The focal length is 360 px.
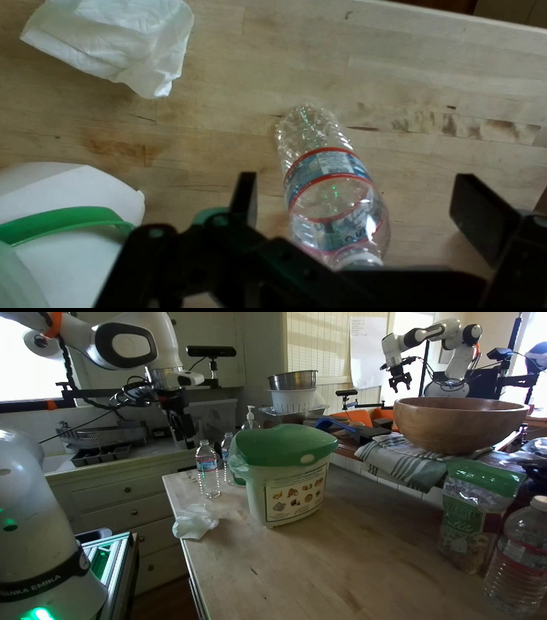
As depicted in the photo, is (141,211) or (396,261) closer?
(141,211)

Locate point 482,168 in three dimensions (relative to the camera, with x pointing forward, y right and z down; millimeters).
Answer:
(397, 231, 16)

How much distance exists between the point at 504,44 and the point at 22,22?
0.42 m

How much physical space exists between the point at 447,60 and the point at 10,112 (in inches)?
15.79

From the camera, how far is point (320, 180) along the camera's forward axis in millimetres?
225

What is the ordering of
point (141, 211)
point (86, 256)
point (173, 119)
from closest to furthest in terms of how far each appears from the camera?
point (86, 256) < point (173, 119) < point (141, 211)

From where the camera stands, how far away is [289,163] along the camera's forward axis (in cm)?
27.3

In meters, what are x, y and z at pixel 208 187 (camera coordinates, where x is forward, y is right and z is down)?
(0.382, -0.068, 0.034)

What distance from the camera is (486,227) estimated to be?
131 mm

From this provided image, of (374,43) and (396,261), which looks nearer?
(374,43)

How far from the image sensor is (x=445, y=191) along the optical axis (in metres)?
0.41

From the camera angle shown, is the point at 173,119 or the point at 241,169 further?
the point at 241,169

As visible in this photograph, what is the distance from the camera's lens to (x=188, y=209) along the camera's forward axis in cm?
39.3

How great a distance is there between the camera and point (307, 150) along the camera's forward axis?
265 millimetres

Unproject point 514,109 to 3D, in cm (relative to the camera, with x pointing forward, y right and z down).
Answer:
(36.6, 24.7, -4.6)

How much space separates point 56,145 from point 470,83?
1.314 feet

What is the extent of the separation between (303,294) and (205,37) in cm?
27.6

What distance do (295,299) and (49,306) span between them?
176mm

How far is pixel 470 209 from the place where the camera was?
0.14 m

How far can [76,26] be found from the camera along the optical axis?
280 mm

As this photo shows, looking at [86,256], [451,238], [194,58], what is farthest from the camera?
[451,238]

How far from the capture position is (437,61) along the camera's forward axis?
337 millimetres

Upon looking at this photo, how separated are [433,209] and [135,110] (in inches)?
13.31
